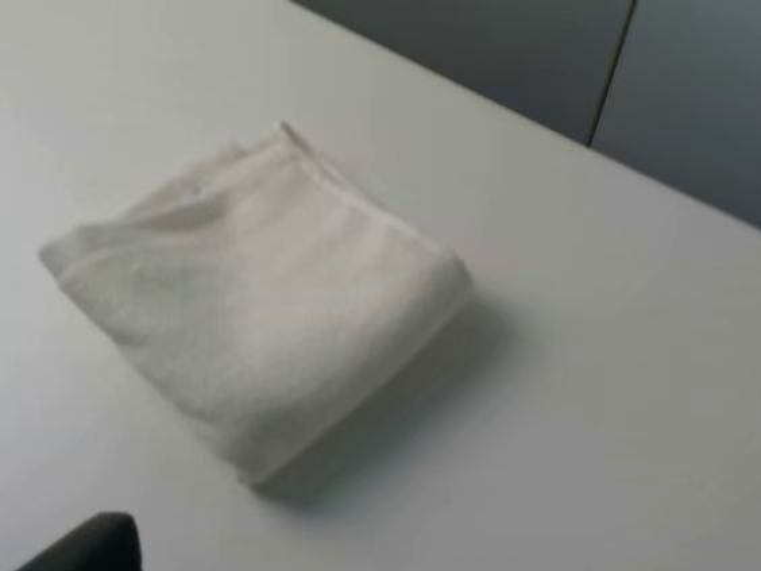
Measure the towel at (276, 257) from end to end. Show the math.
Actual span ≈ 16.1 cm
Endpoints: (146, 379), (354, 186)
Span in the image = √((354 − 146)² + (379 − 186)²) = 284 px
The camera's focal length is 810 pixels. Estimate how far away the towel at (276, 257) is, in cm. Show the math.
Depth = focal length × actual span / span in the image = 810 × 16.1 / 284 = 45.9 cm
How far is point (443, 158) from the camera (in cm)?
52.6
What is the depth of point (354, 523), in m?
0.430
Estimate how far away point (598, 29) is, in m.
0.634
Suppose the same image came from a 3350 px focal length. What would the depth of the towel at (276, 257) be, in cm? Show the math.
Depth = focal length × actual span / span in the image = 3350 × 16.1 / 284 = 189.9 cm
